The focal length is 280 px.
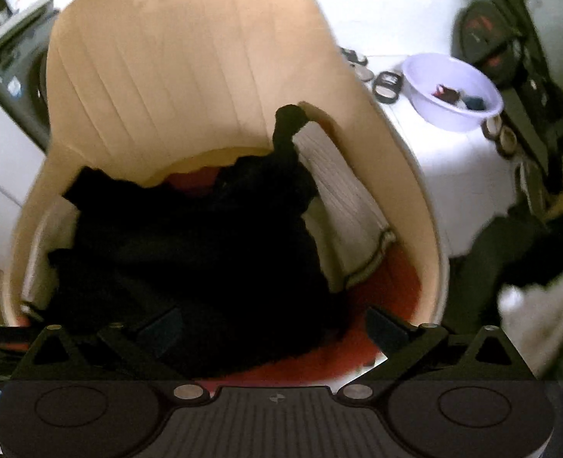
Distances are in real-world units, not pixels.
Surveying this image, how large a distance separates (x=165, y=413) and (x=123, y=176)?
495 millimetres

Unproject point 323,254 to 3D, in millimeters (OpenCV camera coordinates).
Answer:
(39, 24, 269)

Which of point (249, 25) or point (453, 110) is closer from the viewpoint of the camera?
point (249, 25)

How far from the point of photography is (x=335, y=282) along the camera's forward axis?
0.852 feet

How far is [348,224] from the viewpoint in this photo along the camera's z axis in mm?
257

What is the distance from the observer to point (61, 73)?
1.054 feet

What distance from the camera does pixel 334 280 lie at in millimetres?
260

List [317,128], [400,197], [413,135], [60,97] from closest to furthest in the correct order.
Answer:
[400,197] → [317,128] → [60,97] → [413,135]

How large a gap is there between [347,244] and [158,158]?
0.361 meters

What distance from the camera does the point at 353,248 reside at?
254 mm

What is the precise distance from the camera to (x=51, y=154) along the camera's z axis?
35.9cm

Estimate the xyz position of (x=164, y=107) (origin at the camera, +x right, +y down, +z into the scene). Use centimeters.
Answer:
(-17.9, -19.0, 39.6)

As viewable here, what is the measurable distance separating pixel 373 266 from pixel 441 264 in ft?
0.200

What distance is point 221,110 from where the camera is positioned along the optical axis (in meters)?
0.415

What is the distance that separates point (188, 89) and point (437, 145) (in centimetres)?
104.3

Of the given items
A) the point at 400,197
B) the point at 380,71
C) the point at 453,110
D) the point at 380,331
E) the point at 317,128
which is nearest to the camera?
the point at 380,331

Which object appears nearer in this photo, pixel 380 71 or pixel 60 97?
pixel 60 97

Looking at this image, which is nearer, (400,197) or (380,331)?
(380,331)

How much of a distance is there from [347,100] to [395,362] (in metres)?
0.296

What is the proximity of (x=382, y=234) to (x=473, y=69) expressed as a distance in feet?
4.485

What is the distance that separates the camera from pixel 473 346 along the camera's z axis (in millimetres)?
68

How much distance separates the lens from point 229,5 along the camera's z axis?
11.95 inches

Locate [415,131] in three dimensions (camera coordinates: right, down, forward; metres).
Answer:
(0.570, -0.417, 1.094)
